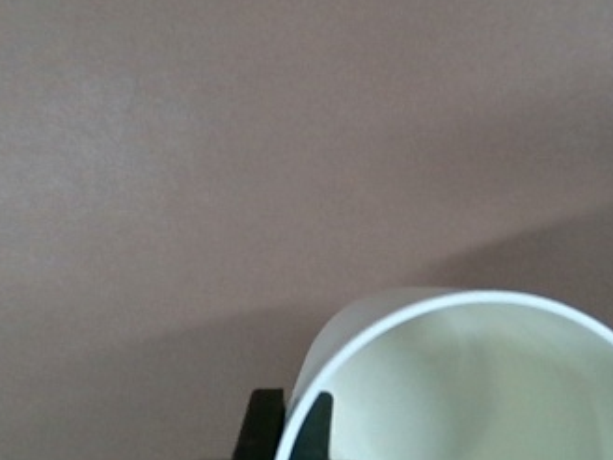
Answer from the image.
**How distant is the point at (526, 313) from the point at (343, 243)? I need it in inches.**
4.0 inches

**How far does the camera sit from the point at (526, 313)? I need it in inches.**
6.7 inches

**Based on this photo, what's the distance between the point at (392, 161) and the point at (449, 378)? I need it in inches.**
3.2 inches

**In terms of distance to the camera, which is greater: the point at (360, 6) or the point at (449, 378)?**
the point at (360, 6)

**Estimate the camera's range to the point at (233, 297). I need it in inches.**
10.6 inches

